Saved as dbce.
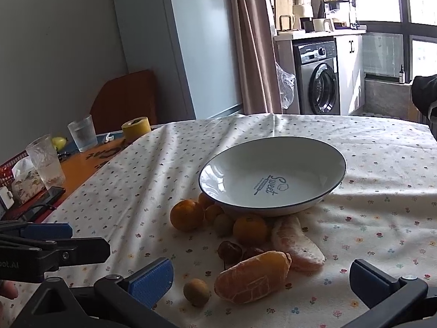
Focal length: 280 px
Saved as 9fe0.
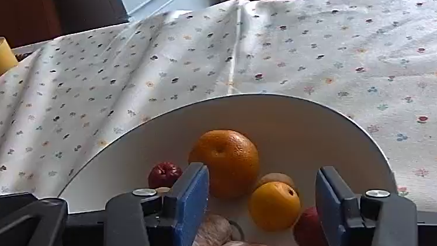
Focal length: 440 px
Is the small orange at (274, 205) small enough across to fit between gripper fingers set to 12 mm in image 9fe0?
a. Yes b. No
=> b
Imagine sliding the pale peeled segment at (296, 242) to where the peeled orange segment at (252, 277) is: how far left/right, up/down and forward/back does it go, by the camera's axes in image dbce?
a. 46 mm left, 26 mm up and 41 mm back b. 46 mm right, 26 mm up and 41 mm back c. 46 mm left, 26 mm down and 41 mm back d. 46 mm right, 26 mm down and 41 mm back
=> c
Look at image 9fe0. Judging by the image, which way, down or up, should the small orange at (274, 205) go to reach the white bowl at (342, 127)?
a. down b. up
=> b
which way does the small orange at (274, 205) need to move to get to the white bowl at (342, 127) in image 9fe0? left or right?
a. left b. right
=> b
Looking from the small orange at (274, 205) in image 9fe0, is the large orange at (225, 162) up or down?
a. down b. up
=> b
